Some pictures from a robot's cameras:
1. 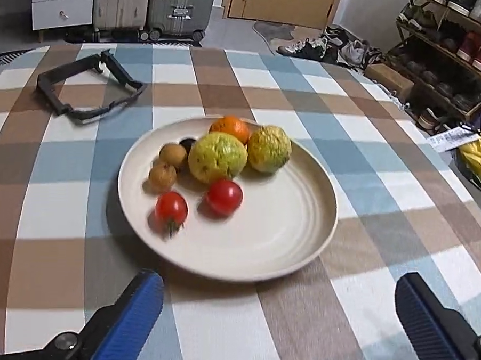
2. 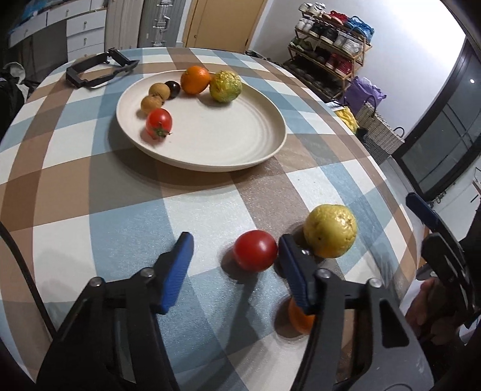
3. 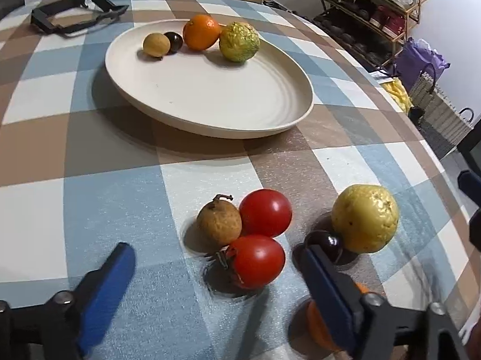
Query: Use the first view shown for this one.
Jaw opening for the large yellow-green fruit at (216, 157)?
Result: 47 millimetres.
